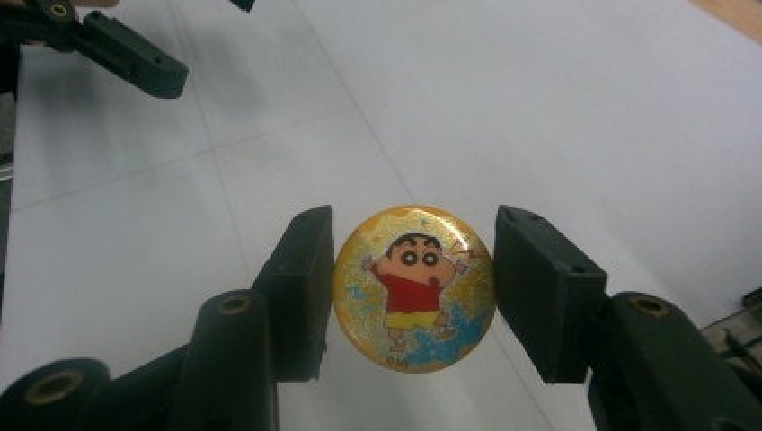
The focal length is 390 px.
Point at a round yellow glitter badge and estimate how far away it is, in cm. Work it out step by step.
Position in the image: (414, 286)
Edge pixels: (415, 207), (415, 372)
Apparent size = 372 − 207 = 165 px
True size ≈ 3.6 cm
Distance = focal length × true size ÷ apparent size = 390 × 3.6 ÷ 165 = 8.5 cm
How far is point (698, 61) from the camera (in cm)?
27.8
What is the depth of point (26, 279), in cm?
18.4
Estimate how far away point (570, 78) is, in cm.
26.7
